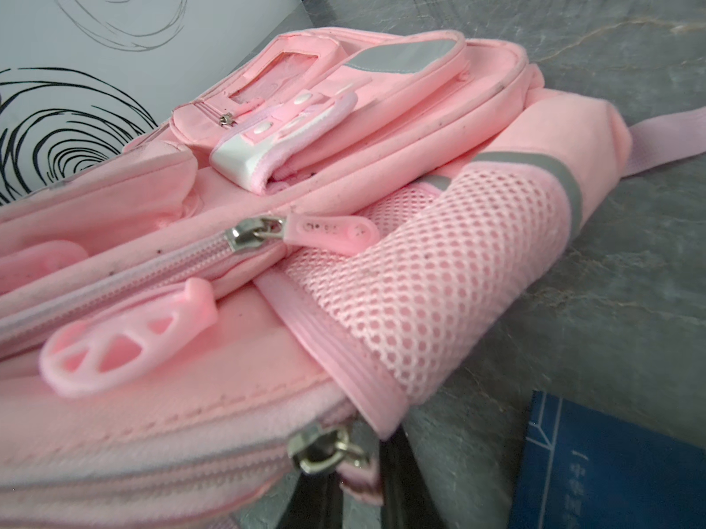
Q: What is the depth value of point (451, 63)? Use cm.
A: 15 centimeters
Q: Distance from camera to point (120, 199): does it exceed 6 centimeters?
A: yes
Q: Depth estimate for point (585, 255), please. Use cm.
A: 15 centimeters
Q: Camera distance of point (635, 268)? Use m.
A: 0.13 meters
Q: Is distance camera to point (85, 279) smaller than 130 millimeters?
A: yes
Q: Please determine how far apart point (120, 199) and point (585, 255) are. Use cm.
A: 21 centimeters
